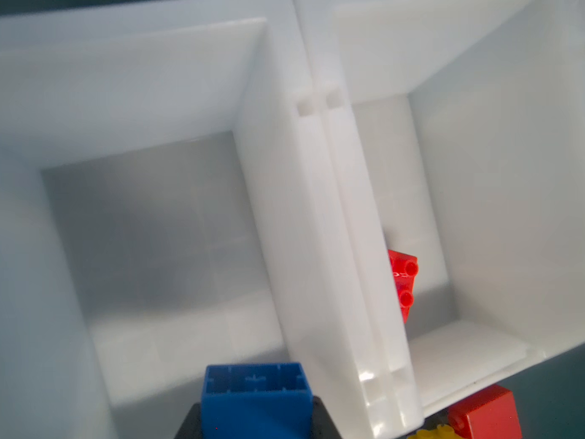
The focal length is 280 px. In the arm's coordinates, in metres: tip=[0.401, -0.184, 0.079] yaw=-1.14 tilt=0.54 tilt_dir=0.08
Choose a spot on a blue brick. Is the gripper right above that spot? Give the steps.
Blue brick: pixel (254, 431)
Going straight down, the gripper lands at: (251, 406)
Gap right in the picture ≈ -0.002 m
Gap up in the picture ≈ 0.001 m
Picture right, in the arm's axes = (cos(yaw), sin(yaw)) = (cos(-1.14), sin(-1.14)) = (0.418, -0.909)
Picture up, in the arm's axes = (-sin(yaw), cos(yaw)) = (0.909, 0.418)
Move = gap right × picture right + gap up × picture up = -0.002 × (0.418, -0.909) + 0.001 × (0.909, 0.418) = (0.000, 0.002) m
Goal = tip + move = (0.401, -0.184) + (0.000, 0.002) = (0.401, -0.182) m
Length of the move = √(0.000² + 0.002²) = 0.002 m
Lined up (within 0.02 m)? 0.002 < 0.02, so yes
